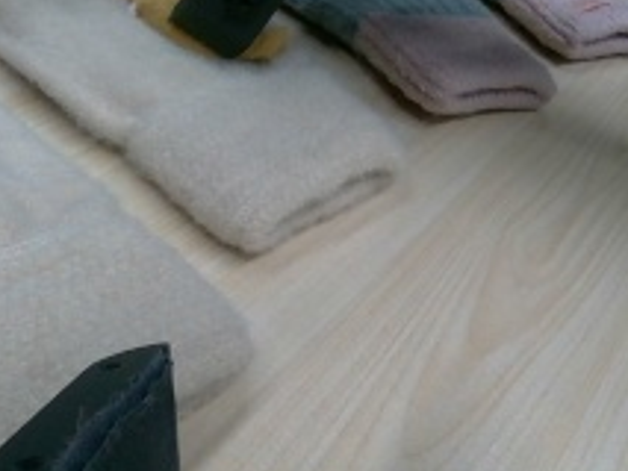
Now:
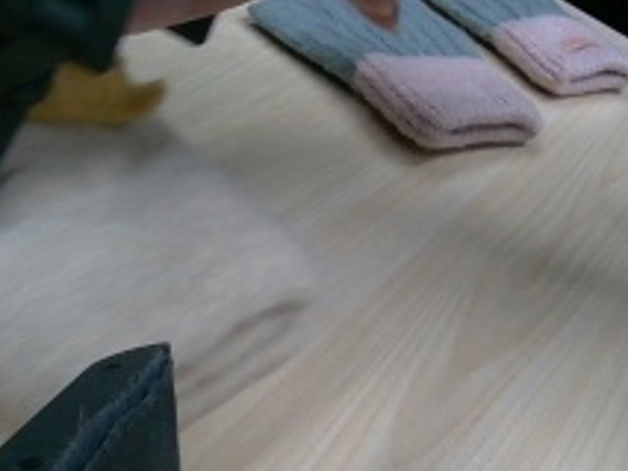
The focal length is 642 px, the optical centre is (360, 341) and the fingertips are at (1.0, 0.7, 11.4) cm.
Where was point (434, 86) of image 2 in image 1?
[441, 48]
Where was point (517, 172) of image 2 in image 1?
[530, 138]
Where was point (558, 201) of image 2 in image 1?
[574, 170]
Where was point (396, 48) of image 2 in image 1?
[400, 6]
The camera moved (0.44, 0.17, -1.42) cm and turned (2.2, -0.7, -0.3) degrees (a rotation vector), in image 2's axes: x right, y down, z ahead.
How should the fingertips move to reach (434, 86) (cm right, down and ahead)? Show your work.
Match in image 1: (441, 48)
Lens distortion: small
Without the rotation = (441, 48) rotated by (-2.2, 0.7, 0.3) degrees = (449, 77)
Disparity in x = 449 - 434 = 15 px
Pixels from centre = 449 - 360 = 89 px
Depth = (focal length · move right - pixels from centre · move ahead) / disparity = (642 · 0.44 - 89 · (-1.42)) / 15 = (282.48 - (-126.38)) / 15 = 408.86 / 15 = 27.3 cm
Right of the camera = (x - centre x) · depth / focal length = (434 - 360) · 27.3 / 642 = 3.1 cm
Down from the camera = (y - centre y) · depth / focal length = (86 - 341) · 27.3 / 642 = -10.8 cm
Offset = (right, down, depth) - fingertips = (3.1, -10.8, 27.3) - (1.0, 0.7, 11.4) = (2.1, -11.5, 15.9) cm
Between the fingers? no
